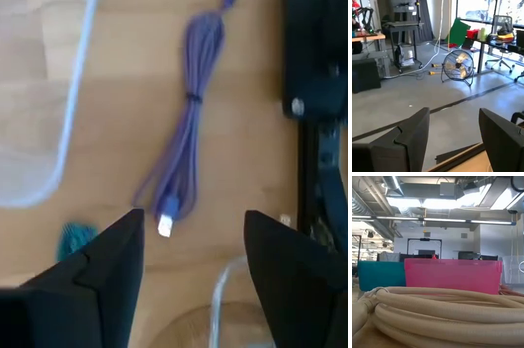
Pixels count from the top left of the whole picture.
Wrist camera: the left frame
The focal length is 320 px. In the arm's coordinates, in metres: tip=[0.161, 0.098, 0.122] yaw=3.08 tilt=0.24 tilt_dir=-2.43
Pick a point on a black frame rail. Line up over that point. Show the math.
Black frame rail: pixel (338, 190)
Where the gripper would land: (150, 157)
Error right in the image ≈ 0.142 m
Error up in the image ≈ -0.024 m
Image right, in the arm's axes = (cos(yaw), sin(yaw)) = (cos(3.08), sin(3.08)) = (-0.998, 0.062)
Image up, in the arm's axes = (-sin(yaw), cos(yaw)) = (-0.062, -0.998)
Move = error right × image right + error up × image up = 0.142 × (-0.998, 0.062) + (-0.024) × (-0.062, -0.998) = (-0.140, 0.033) m
New position = tip + move = (0.161, 0.098) + (-0.140, 0.033) = (0.021, 0.131) m
Distance to move = √((-0.140)² + 0.033²) = 0.144 m
Lined up already (within 0.02 m)? 0.144 ≥ 0.02, so no
